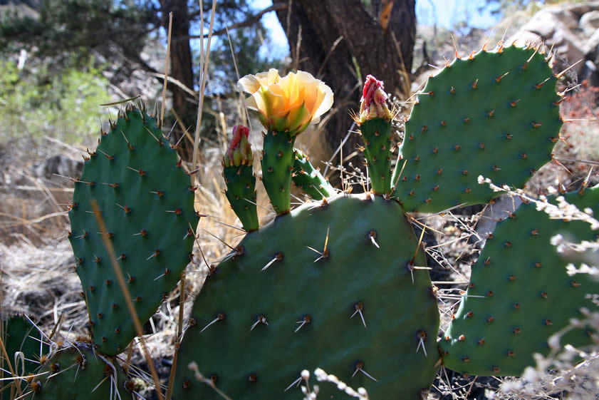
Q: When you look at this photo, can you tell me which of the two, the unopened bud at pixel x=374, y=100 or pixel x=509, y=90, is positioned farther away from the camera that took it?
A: Pixel x=509, y=90.
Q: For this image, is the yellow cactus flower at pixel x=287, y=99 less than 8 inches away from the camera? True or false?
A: False.
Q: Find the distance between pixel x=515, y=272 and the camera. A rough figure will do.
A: Approximately 41 centimeters.
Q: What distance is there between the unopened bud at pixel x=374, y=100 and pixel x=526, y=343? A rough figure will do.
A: Approximately 21 centimeters.
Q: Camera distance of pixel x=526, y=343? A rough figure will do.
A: Approximately 40 centimeters.
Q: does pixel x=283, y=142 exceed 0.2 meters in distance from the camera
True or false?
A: True.
